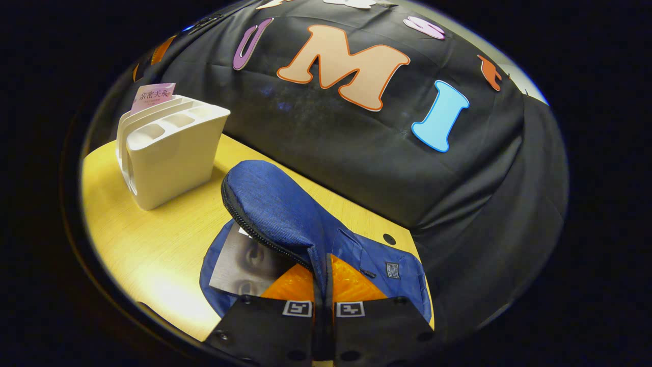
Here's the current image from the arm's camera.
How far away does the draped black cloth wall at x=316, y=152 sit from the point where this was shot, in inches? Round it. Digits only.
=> 22
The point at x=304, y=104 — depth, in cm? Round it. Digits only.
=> 48
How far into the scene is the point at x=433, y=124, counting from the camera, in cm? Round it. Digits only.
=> 44
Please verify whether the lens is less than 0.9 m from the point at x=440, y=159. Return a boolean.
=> True
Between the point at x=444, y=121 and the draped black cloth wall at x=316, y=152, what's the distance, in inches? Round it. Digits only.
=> 20
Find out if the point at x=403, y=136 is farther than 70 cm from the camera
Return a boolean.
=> False
